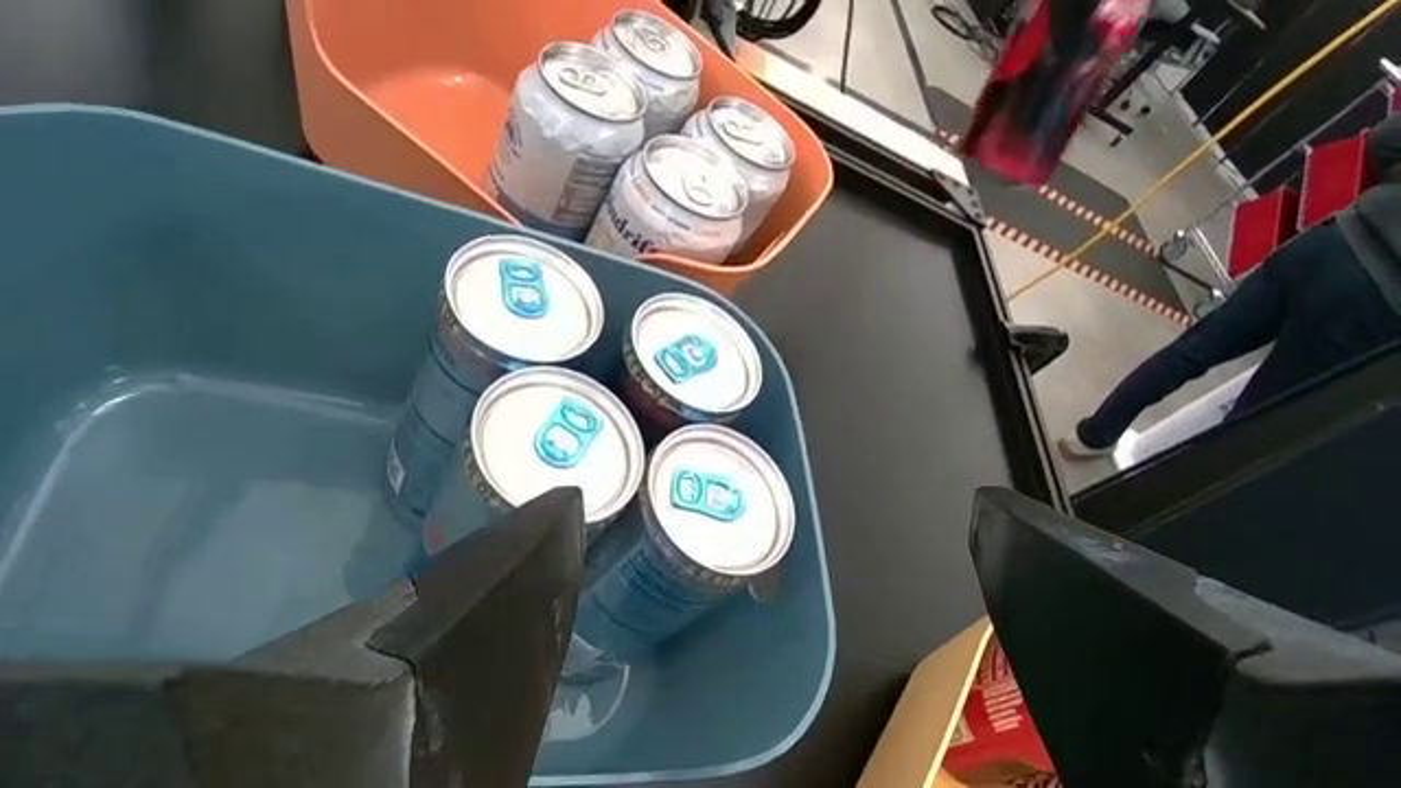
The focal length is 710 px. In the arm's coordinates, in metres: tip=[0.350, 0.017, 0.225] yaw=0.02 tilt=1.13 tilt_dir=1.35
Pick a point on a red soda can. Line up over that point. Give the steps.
Red soda can: at (1073, 36)
Where the gripper would land: below the picture
Gap right in the picture ≈ 0.203 m
Gap up in the picture ≈ 0.354 m
Picture right, in the arm's axes = (cos(yaw), sin(yaw)) = (cos(0.02), sin(0.02)) = (1.000, 0.020)
Picture up, in the arm's axes = (-sin(yaw), cos(yaw)) = (-0.020, 1.000)
Move = gap right × picture right + gap up × picture up = 0.203 × (1.000, 0.020) + 0.354 × (-0.020, 1.000) = (0.196, 0.358) m
New position = tip + move = (0.350, 0.017) + (0.196, 0.358) = (0.546, 0.375) m
Length of the move = √(0.196² + 0.358²) = 0.408 m
Already lined up (within 0.02 m)? 0.408 ≥ 0.02, so no
